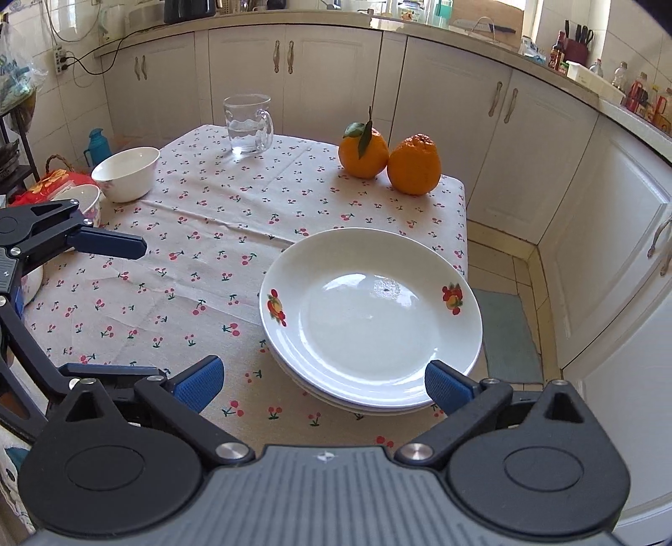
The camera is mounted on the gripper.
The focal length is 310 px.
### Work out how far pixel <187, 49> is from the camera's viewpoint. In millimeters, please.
1006 millimeters

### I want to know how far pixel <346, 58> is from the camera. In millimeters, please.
913 millimeters

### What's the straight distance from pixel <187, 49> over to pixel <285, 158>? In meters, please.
1.157 meters

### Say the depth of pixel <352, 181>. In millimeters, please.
457 millimeters

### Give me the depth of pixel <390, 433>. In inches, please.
8.5 inches

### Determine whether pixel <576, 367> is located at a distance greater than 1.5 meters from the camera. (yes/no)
no

